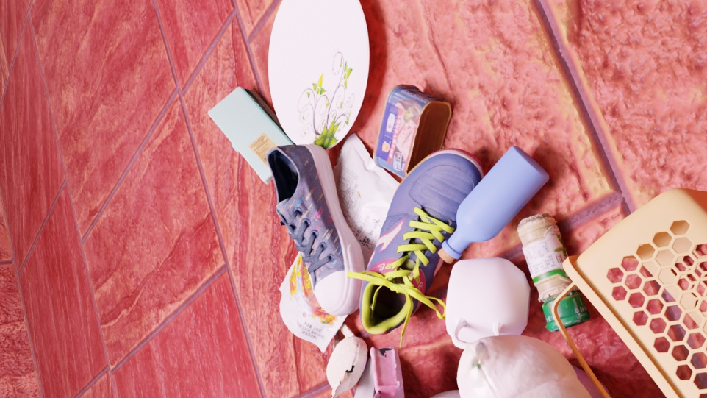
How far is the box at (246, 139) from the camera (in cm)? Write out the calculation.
Edge pixels: (212, 108), (271, 178)
Physical size ≈ 13.6 cm
Size in pixels = √((271 − 212)² + (178 − 108)²) = 92 px
Focal length ≈ 670 px
Distance = focal length × physical size ÷ size in pixels = 670 × 13.6 ÷ 92 = 99.0 cm
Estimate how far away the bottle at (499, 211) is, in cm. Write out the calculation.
Edge pixels: (533, 159), (442, 259)
Physical size ≈ 13.3 cm
Size in pixels = √((533 − 442)² + (259 − 159)²) = 135 px
Distance = focal length × physical size ÷ size in pixels = 670 × 13.3 ÷ 135 = 66.0 cm
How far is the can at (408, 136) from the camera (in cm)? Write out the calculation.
Edge pixels: (422, 92), (399, 177)
Physical size ≈ 9.9 cm
Size in pixels = √((422 − 399)² + (177 − 92)²) = 88 px
Distance = focal length × physical size ÷ size in pixels = 670 × 9.9 ÷ 88 = 75.4 cm
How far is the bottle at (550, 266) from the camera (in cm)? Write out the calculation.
Edge pixels: (534, 214), (569, 327)
Physical size ≈ 11.2 cm
Size in pixels = √((569 − 534)² + (327 − 214)²) = 118 px
Distance = focal length × physical size ÷ size in pixels = 670 × 11.2 ÷ 118 = 63.6 cm
